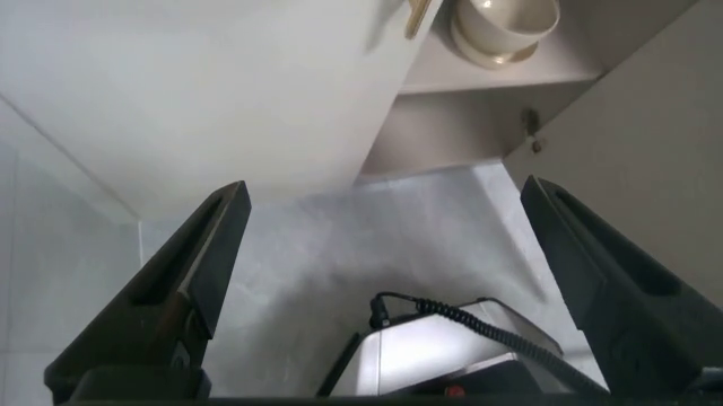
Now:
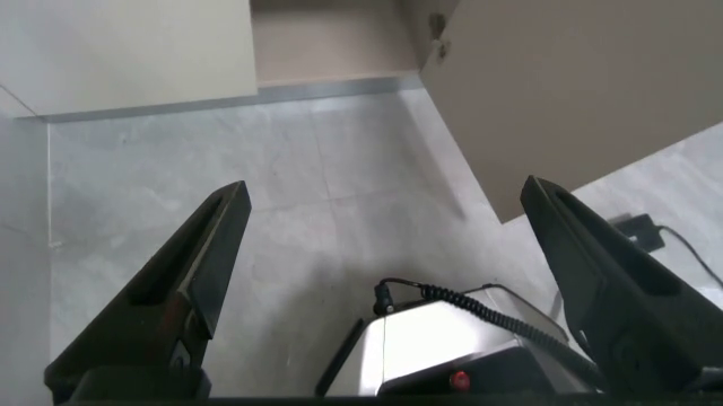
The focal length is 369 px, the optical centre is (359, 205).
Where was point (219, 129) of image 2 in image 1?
[304, 216]
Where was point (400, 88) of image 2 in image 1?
[476, 165]
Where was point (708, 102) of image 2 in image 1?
out of view
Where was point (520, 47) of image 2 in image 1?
[640, 166]
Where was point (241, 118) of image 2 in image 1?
[324, 204]
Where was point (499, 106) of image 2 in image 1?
[606, 212]
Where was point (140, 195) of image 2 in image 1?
[232, 292]
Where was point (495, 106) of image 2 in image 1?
[600, 211]
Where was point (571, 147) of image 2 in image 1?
[697, 269]
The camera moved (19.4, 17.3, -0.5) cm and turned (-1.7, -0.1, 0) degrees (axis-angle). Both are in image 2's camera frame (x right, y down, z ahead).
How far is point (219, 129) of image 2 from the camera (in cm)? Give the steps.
Same point in image 1: (304, 216)
Lens distortion: small
With the camera's turn undone = (304, 216) rotated by (1.7, 0.1, 0) degrees = (305, 205)
Parallax in x = 305 - 219 = 86 px
Pixels from centre = 305 - 359 = -54 px
Depth = (focal length · move right - pixels from centre · move ahead) / parallax = (369 · 19.4 - (-54) · (-0.5)) / 86 = (7158.6 - 27) / 86 = 7131.6 / 86 = 82.9 cm
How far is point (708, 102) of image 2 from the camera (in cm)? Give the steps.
Same point in image 1: out of view, so can't triangulate
Depth by eye ≈ 39.8 cm
